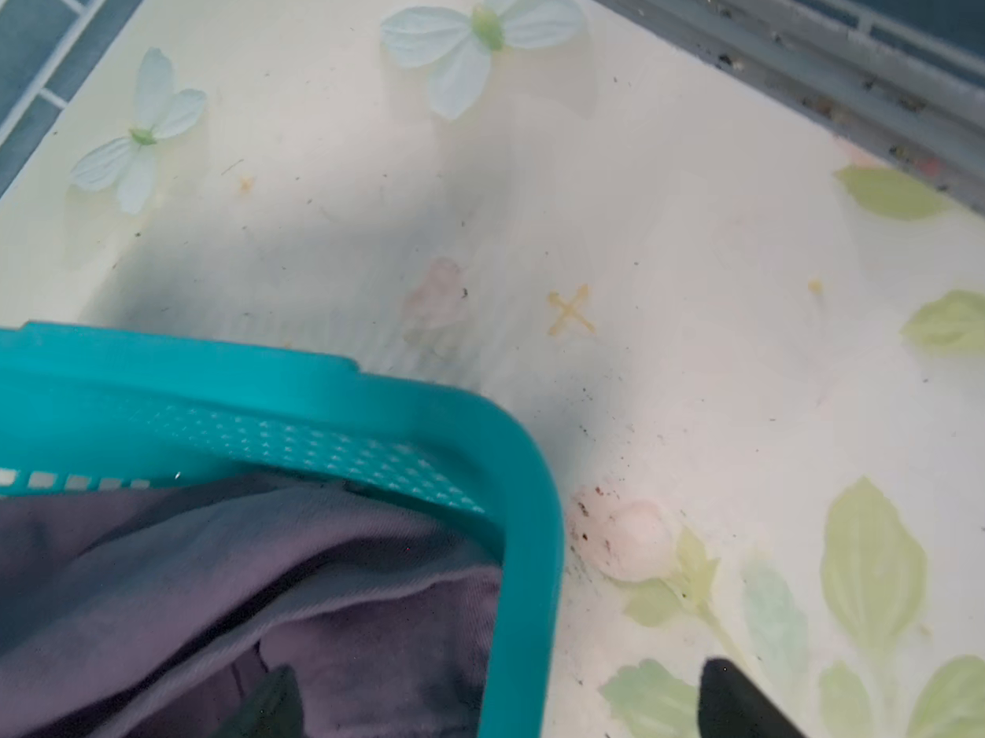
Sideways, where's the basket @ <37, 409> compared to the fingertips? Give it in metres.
0.178 metres left
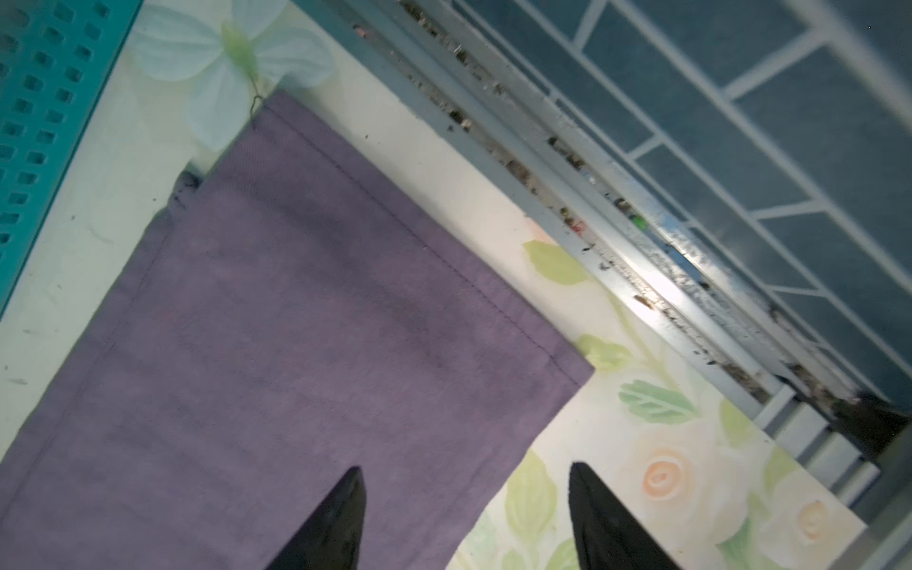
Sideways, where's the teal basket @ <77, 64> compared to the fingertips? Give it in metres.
0.192 metres left
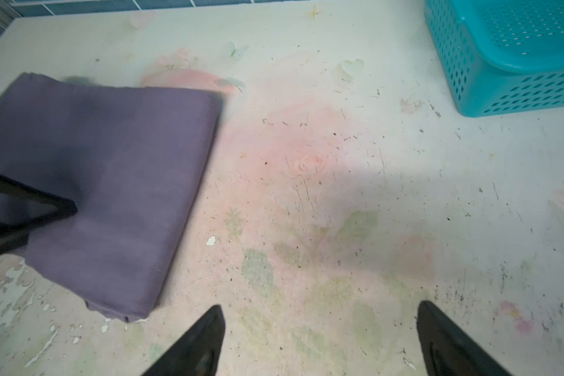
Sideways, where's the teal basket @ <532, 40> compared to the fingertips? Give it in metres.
0.300 metres right
